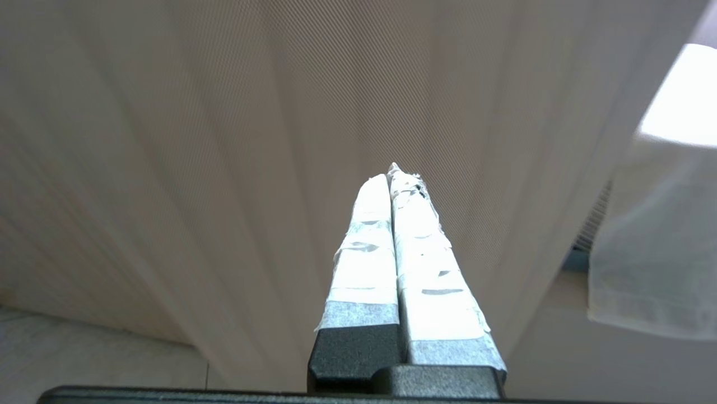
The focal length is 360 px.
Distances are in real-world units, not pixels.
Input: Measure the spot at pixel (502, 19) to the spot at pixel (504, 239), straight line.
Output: 9.0 in
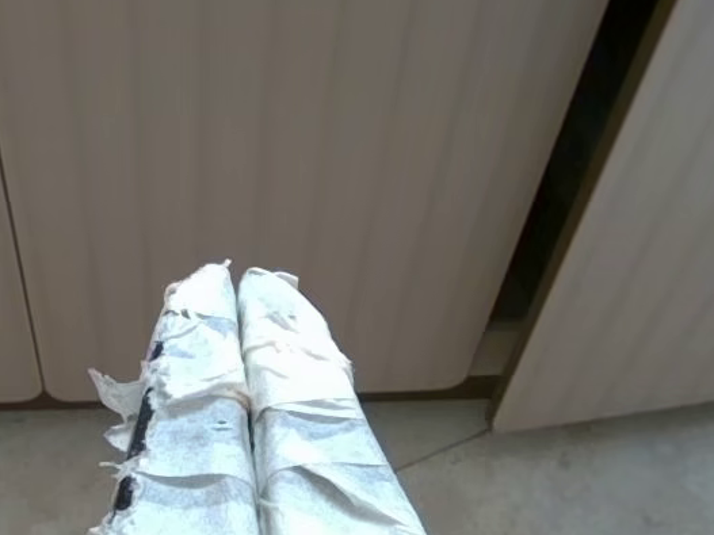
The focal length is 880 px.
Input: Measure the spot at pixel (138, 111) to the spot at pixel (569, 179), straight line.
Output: 15.1 in
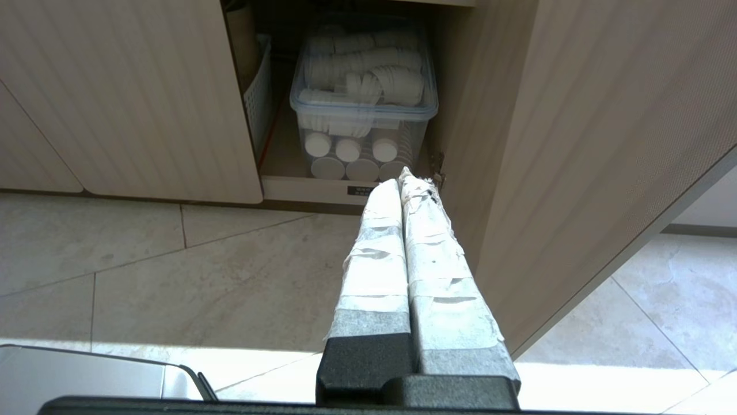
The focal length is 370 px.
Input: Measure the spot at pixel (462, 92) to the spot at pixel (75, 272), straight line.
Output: 35.1 in
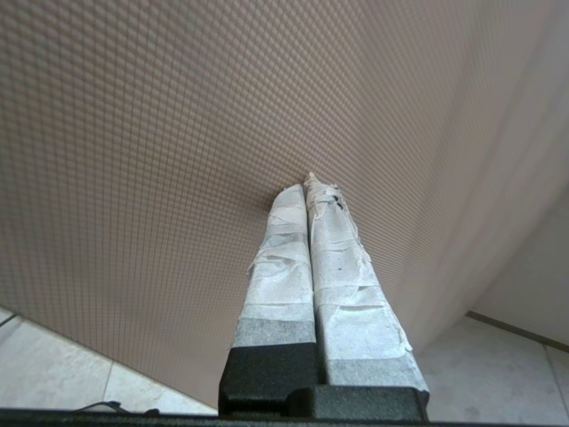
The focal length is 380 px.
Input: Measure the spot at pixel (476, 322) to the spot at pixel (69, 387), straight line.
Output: 35.6 in
